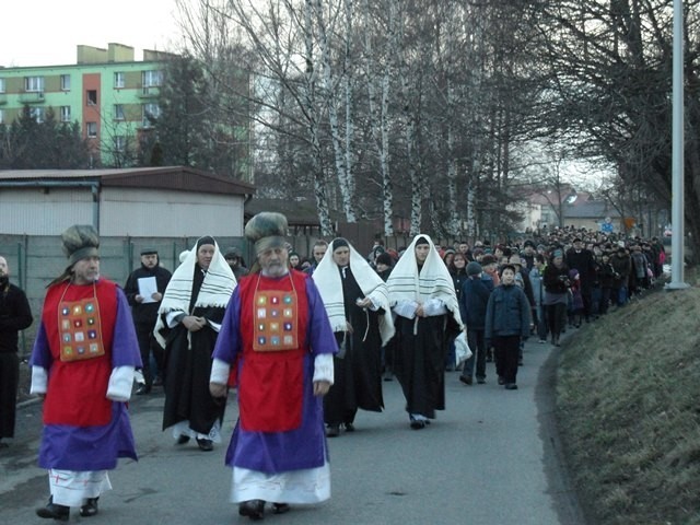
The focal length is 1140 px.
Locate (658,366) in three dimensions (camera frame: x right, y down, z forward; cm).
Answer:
(322, 109, 1189)

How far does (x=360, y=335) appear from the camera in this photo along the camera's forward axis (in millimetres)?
11039

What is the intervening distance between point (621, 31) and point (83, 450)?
17.8m

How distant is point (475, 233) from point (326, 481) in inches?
1361

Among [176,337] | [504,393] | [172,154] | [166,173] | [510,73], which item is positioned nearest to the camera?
[176,337]

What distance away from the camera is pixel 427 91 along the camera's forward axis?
38.1m

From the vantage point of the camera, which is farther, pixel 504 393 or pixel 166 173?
pixel 166 173

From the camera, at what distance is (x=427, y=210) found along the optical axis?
4522 centimetres

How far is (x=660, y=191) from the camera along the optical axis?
3391cm

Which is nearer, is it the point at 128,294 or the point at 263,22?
the point at 128,294

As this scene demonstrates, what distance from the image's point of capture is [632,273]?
2892 centimetres

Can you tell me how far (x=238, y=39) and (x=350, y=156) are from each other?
20.9 feet

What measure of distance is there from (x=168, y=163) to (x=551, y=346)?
39814mm

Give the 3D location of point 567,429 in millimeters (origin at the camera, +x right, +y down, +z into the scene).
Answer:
(2075, 1594, 10914)

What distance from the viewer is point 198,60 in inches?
1587

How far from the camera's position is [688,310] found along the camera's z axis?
1648 cm

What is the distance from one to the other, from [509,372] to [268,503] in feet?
23.9

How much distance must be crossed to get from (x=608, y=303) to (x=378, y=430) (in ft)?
55.8

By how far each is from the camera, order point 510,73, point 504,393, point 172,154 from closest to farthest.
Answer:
point 504,393, point 510,73, point 172,154

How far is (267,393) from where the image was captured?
23.0 feet

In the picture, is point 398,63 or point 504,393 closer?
point 504,393

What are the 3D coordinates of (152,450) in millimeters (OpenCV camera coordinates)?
(-1730, 1644, 10008)

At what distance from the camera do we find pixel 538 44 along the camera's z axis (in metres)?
22.3
